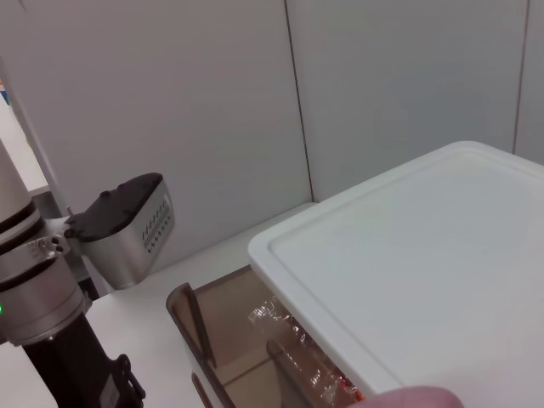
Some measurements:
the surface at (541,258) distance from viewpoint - 0.331 m
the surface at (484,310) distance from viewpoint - 0.308 m
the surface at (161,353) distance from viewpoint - 0.637 m
